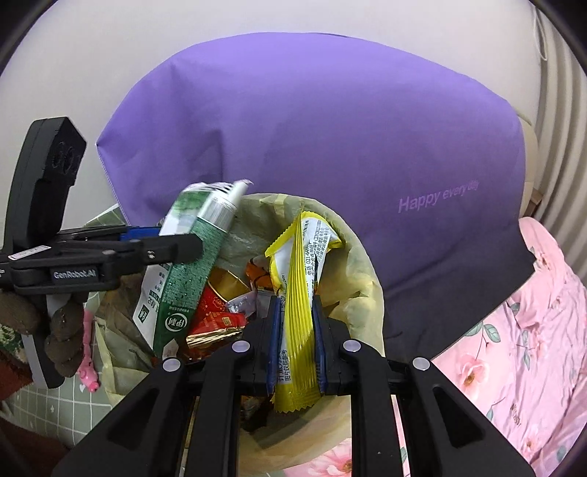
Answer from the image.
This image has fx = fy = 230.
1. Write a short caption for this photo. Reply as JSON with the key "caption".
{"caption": "A robot gripper holding a wrapper over a lined bin full of rubbish"}
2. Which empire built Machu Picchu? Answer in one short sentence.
Machu Picchu was built by the Inca Empire.
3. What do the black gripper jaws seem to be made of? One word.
Plastic
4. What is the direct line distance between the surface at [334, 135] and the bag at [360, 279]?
Somewhere around 7.5 inches.
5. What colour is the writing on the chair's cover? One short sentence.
The writing is a light lilac colour.
